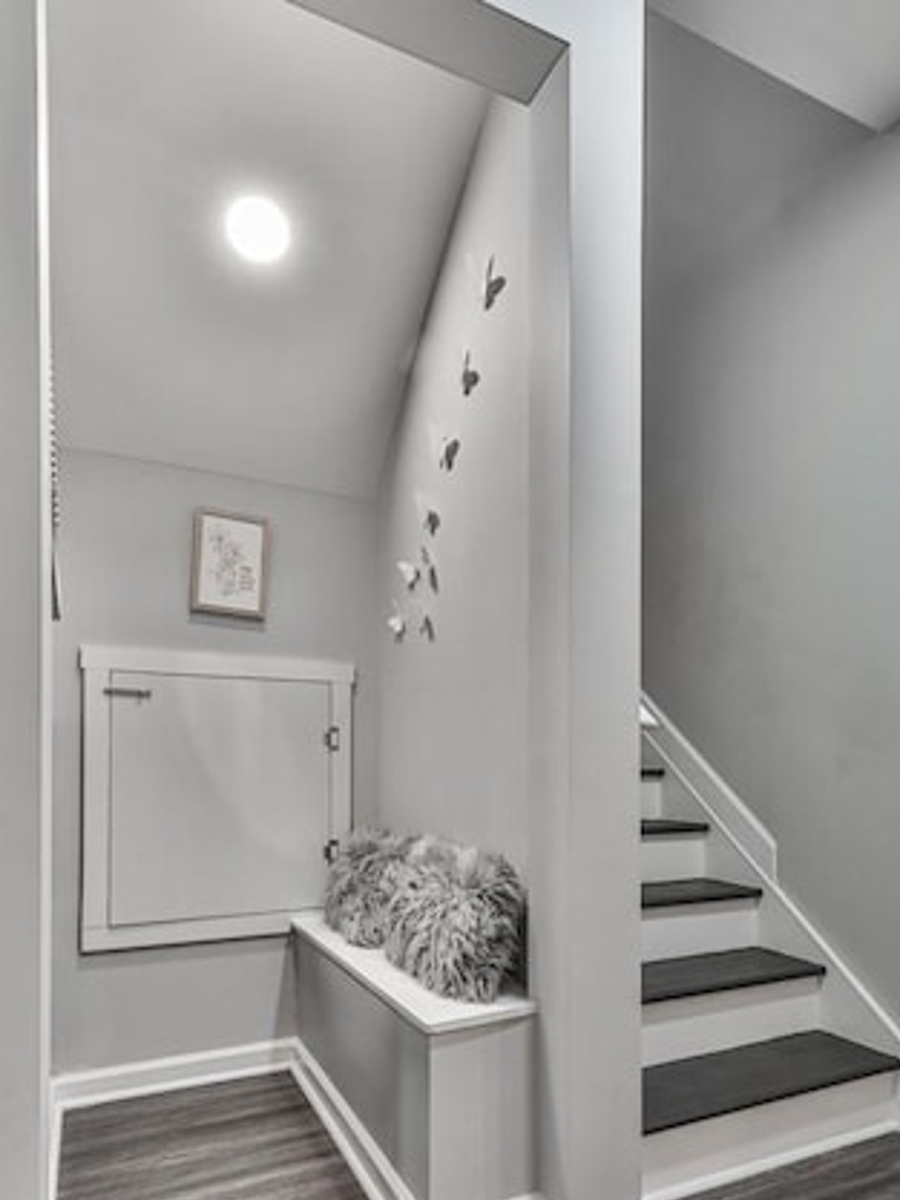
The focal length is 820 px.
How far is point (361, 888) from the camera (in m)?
2.36
